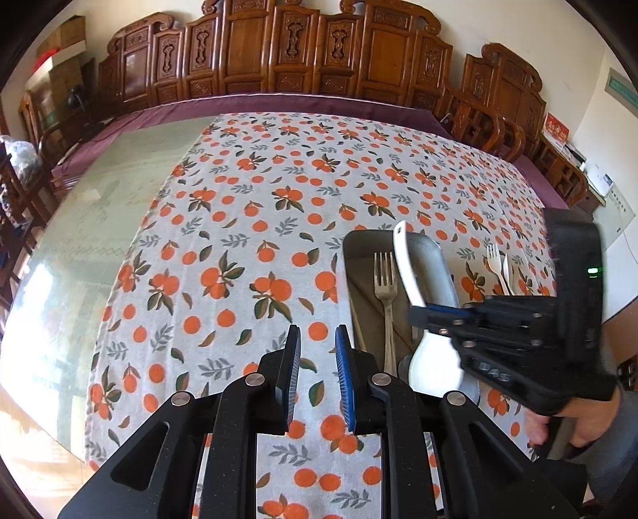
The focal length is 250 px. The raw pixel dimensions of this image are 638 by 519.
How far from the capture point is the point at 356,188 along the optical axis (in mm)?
386

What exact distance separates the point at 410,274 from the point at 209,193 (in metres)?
0.33

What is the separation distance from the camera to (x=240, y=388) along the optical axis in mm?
72

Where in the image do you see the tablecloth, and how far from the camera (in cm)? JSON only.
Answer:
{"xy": [239, 240], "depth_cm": 30.7}

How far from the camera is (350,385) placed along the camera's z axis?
0.08 m

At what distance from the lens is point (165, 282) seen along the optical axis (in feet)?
0.86

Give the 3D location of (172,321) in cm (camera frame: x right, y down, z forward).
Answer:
(-16.5, 5.7, 23.8)

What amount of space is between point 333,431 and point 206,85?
145.7cm

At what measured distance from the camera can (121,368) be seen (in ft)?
0.65

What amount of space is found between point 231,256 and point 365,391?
256 millimetres

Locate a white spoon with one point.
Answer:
(407,264)

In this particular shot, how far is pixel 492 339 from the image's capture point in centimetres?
12.4

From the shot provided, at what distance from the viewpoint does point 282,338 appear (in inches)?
9.64

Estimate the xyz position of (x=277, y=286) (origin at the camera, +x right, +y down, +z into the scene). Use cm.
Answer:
(-4.7, 1.7, 27.6)

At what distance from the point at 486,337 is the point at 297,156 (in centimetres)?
42.1

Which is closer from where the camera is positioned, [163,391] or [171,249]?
[163,391]

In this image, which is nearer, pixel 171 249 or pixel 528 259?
pixel 171 249

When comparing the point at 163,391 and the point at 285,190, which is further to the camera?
the point at 285,190

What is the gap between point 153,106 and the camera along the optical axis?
930 millimetres
